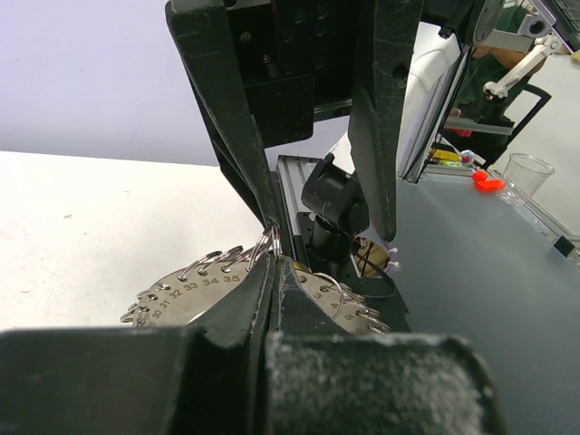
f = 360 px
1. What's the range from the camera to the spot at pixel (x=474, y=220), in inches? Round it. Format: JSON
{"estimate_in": 27}
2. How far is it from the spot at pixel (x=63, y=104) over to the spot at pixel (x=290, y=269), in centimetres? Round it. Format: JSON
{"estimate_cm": 71}
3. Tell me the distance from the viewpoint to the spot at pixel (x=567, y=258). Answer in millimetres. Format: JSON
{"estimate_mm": 642}
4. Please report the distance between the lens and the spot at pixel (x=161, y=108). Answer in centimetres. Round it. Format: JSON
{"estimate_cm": 67}
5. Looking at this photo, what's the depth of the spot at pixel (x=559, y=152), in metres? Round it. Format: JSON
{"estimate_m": 1.95}
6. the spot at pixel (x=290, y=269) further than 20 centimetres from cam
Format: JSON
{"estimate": false}
